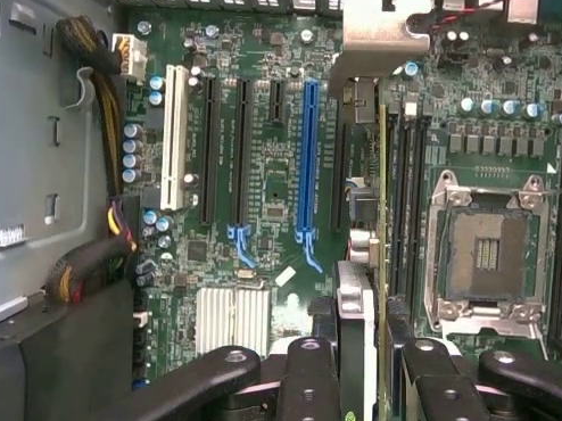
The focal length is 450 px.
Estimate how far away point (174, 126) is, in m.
0.265
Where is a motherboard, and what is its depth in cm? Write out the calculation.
Location: (254, 171)
Endpoints: (139, 194), (561, 181)
Span in the image = √((561 − 139)² + (194 − 181)²) = 422 px
True span ≈ 26.5 cm
Depth = focal length × true span / span in the image = 450 × 26.5 / 422 = 28.3 cm
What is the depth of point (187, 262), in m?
0.279
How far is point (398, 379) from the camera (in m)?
0.113
